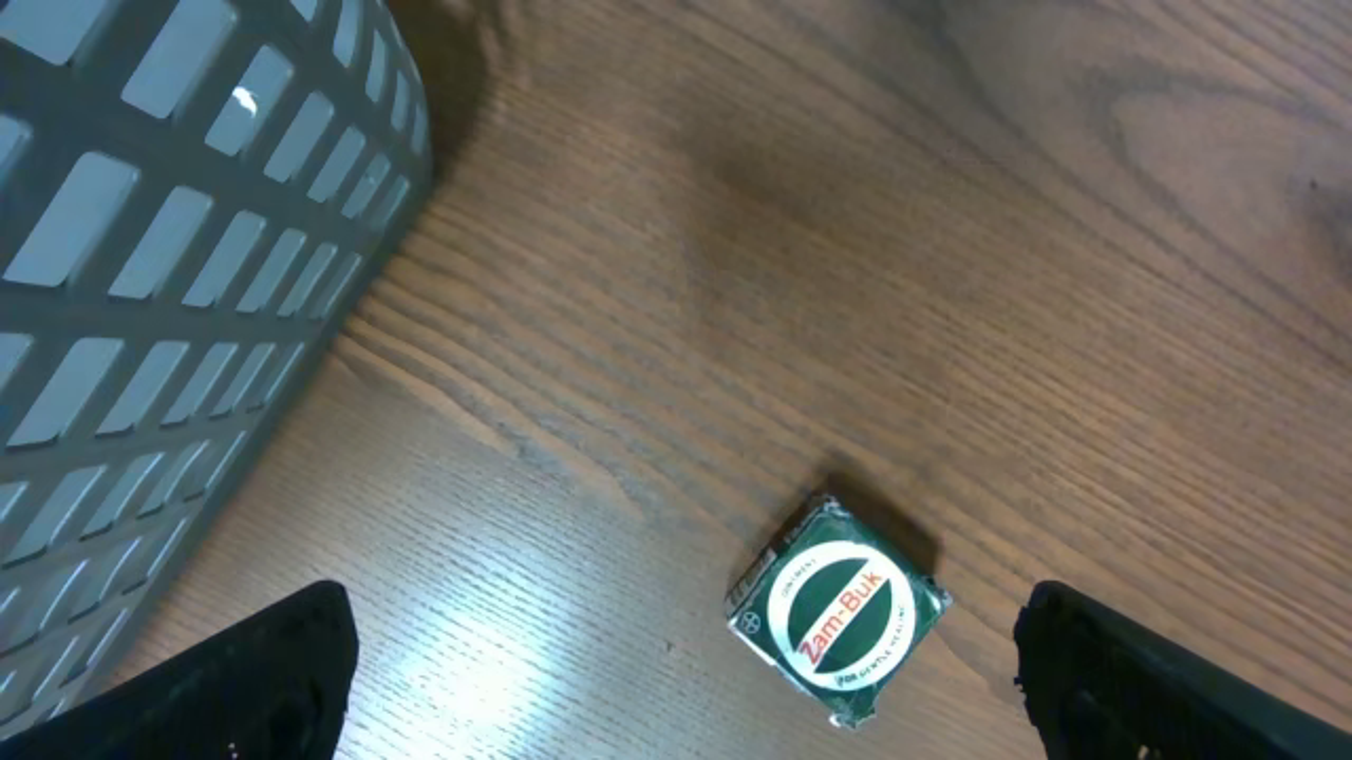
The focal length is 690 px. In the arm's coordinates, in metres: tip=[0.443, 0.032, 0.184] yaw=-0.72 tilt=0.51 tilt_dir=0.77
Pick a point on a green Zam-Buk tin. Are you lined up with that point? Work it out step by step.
Green Zam-Buk tin: pixel (833, 604)
Going straight down, the gripper lands at: (658, 484)
Error right in the picture: about 0.067 m
Error up in the picture: about -0.043 m
Picture right, in the arm's axes = (cos(yaw), sin(yaw)) = (cos(-0.72), sin(-0.72)) = (0.752, -0.659)
Picture up, in the arm's axes = (-sin(yaw), cos(yaw)) = (0.659, 0.752)
Move = error right * picture right + error up * picture up = 0.067 * (0.752, -0.659) + (-0.043) * (0.659, 0.752) = (0.022, -0.076) m
Goal = tip + move = (0.443, 0.032) + (0.022, -0.076) = (0.465, -0.044) m
Distance to move = sqrt(0.022^2 + (-0.076)^2) = 0.079 m
Lined up (within 0.02 m)? 0.079 >= 0.02, so no
